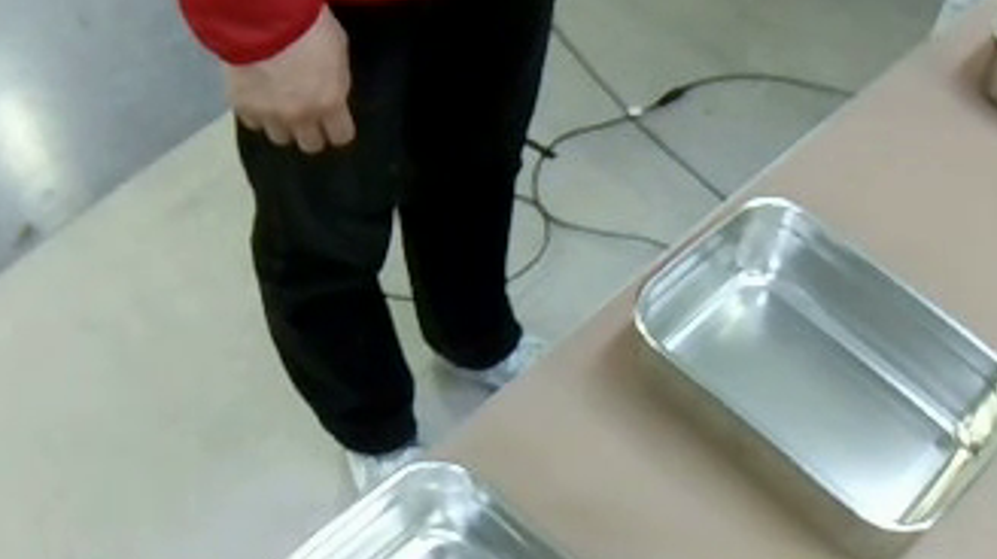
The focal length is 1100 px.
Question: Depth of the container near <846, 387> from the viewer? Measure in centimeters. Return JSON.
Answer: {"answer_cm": 58.4}

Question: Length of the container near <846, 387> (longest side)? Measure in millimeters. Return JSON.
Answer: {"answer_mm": 190}

